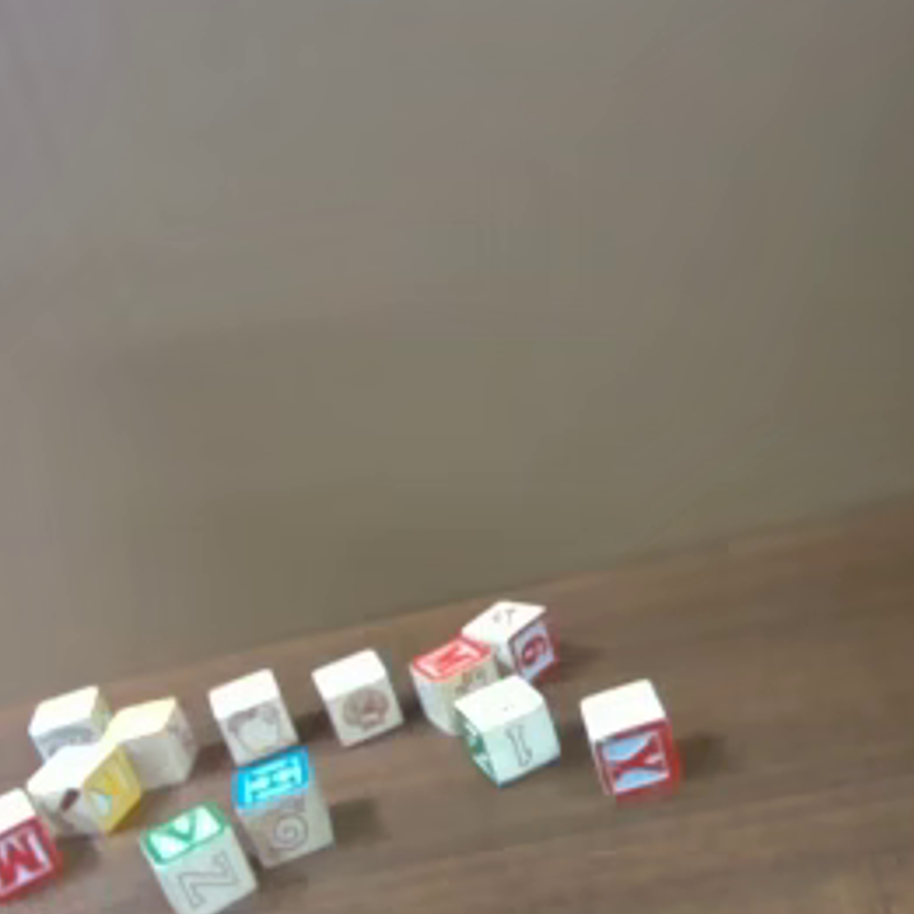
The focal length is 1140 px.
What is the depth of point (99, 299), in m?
0.575
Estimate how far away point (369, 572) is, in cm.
64.4
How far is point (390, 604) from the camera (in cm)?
65.3
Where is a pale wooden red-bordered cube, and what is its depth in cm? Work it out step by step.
Location: (628, 726)
Opposite edges: (617, 691), (648, 795)
Apparent size = √((648 − 617)² + (795 − 691)²) = 109 px
Actual size ≈ 4.2 cm
Depth = focal length × actual size ÷ apparent size = 1140 × 4.2 ÷ 109 = 43.9 cm
